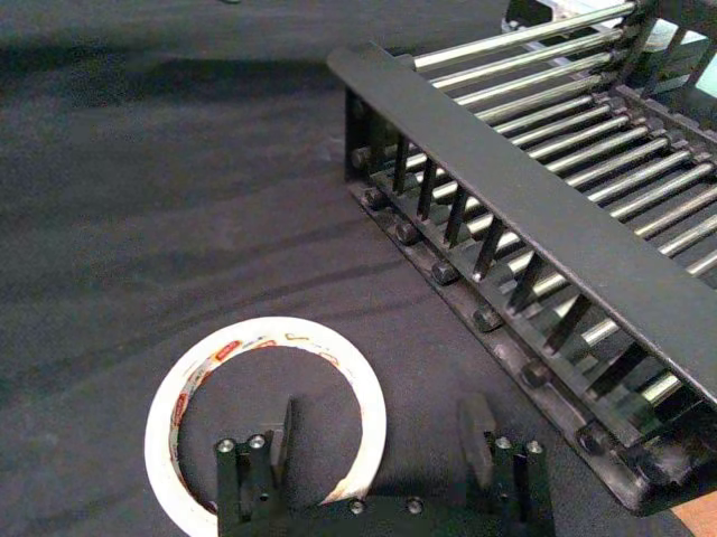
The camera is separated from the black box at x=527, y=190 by 6 inches.
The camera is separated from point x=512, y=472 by 6 inches.
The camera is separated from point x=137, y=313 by 8 inches.
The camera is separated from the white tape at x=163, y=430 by 7 inches.
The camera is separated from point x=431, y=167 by 8 inches.
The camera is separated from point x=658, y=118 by 12 inches.
